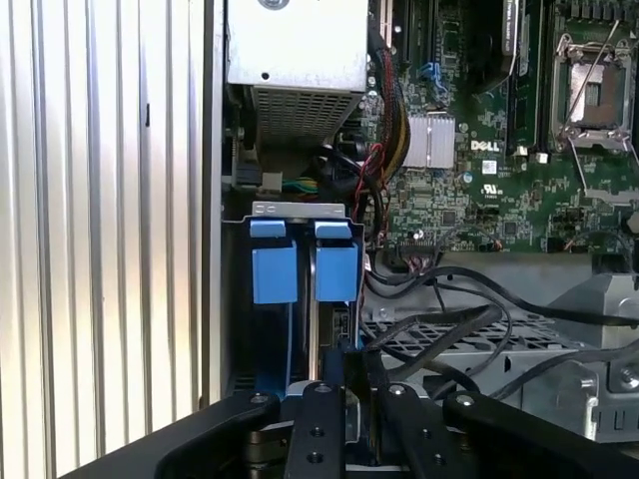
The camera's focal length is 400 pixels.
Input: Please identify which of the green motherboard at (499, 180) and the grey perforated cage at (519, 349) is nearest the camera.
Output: The grey perforated cage
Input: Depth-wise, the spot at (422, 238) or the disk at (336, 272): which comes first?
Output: The disk at (336, 272)
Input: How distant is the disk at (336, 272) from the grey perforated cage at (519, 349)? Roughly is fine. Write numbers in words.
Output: Sixteen centimetres
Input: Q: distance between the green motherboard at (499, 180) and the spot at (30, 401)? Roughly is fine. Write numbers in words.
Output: Forty-three centimetres
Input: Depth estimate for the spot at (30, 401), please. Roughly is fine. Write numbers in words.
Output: Thirty-two centimetres
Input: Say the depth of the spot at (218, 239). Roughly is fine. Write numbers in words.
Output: Seventeen centimetres
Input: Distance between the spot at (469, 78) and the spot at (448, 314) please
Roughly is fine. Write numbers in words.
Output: Twenty centimetres
